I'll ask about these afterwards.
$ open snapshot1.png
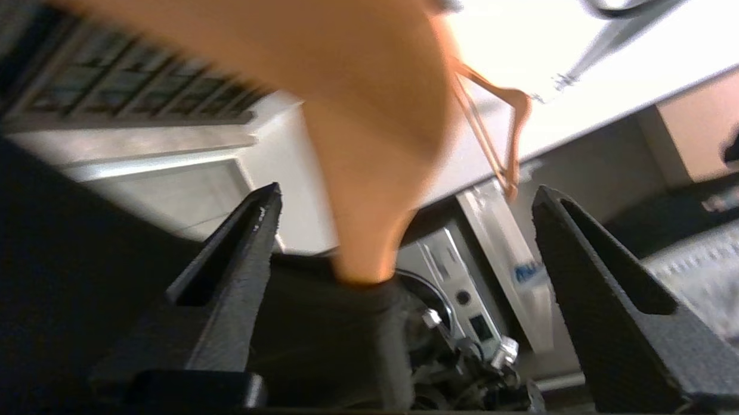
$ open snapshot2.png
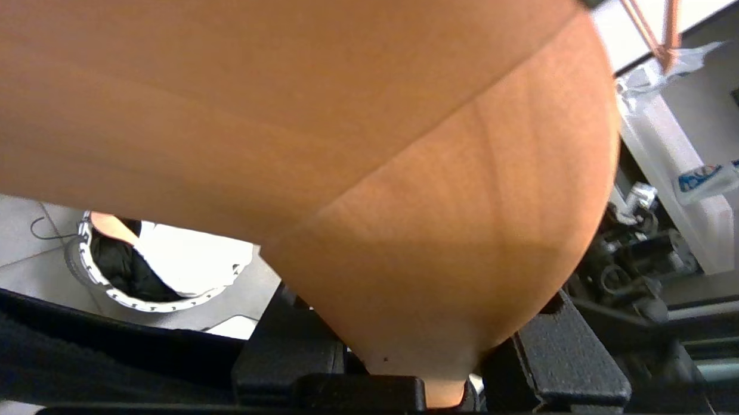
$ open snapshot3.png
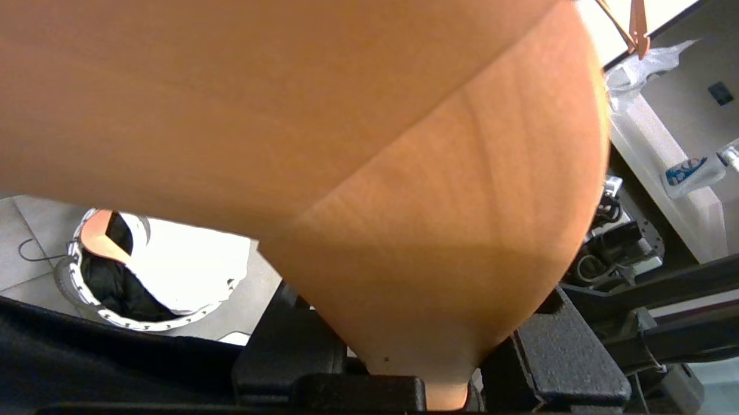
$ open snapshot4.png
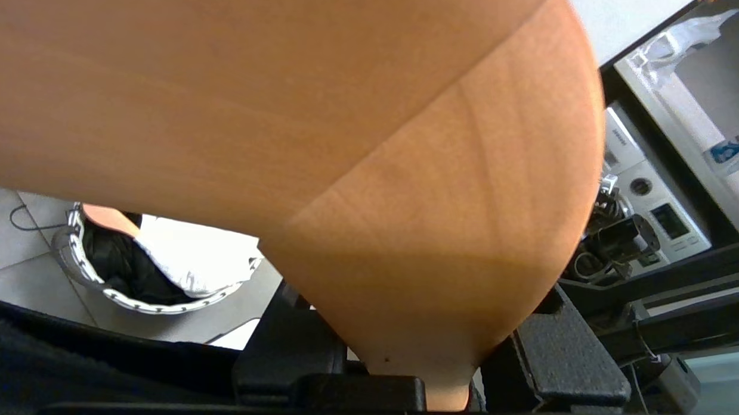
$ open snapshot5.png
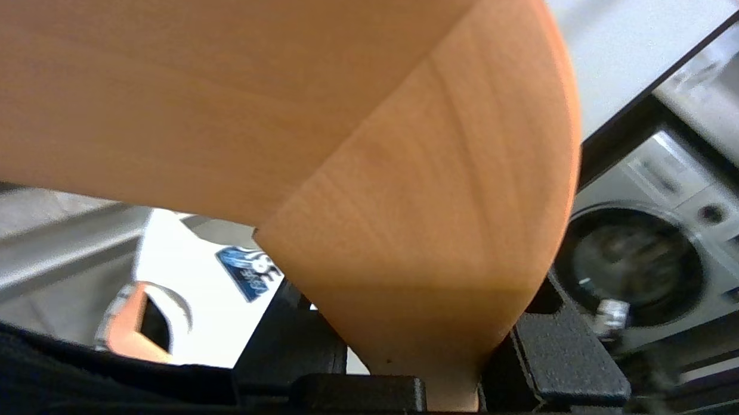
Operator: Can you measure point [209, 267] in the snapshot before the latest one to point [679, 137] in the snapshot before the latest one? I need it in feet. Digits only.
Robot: 5.0
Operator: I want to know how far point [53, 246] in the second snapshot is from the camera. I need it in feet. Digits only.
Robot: 3.5
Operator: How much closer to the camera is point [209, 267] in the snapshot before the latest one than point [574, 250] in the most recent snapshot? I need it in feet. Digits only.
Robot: 1.8
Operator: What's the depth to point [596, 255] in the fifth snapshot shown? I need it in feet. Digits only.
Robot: 4.4
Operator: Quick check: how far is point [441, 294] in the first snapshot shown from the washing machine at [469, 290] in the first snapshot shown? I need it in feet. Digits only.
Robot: 0.4
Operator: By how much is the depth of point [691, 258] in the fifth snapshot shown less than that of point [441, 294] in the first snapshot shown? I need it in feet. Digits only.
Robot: 1.3
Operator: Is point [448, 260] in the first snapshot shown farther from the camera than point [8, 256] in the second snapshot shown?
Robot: Yes
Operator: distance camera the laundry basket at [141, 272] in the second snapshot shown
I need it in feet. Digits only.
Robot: 2.9
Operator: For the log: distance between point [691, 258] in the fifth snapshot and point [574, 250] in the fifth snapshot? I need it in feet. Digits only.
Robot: 1.1
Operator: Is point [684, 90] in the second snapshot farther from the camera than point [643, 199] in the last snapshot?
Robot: Yes
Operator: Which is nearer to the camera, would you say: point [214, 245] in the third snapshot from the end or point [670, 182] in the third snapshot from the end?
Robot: point [214, 245] in the third snapshot from the end
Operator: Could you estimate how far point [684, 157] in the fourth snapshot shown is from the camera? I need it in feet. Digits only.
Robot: 4.3
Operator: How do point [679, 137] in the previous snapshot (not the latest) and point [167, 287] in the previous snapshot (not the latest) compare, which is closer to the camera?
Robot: point [167, 287] in the previous snapshot (not the latest)
